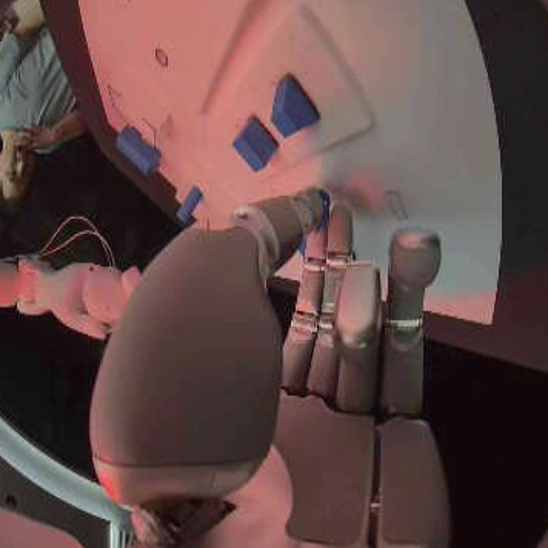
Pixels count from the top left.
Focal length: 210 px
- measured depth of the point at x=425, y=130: 7 cm
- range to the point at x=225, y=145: 16 cm
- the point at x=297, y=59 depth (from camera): 8 cm
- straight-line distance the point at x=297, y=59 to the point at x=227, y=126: 8 cm
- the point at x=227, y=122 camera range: 14 cm
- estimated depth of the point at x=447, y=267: 12 cm
